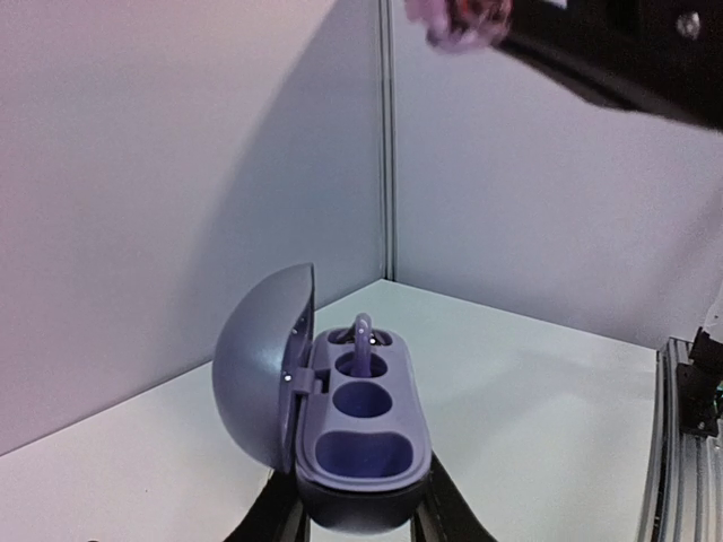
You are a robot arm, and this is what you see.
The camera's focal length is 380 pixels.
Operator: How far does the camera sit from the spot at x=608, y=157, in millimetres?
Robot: 632
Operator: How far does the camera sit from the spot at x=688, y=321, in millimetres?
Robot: 593
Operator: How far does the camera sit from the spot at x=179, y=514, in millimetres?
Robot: 344
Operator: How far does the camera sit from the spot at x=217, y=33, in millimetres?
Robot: 537
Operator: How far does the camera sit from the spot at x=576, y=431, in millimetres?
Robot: 446
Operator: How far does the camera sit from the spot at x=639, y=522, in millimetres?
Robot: 287
